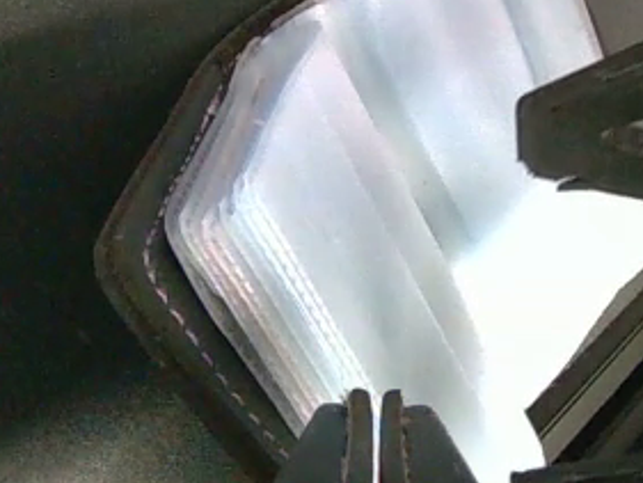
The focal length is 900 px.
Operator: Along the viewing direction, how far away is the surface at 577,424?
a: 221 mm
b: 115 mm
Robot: a: 221 mm
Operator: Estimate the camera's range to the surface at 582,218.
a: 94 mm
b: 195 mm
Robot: b: 195 mm
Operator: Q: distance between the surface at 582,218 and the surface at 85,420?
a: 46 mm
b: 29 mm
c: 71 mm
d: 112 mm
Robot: d: 112 mm
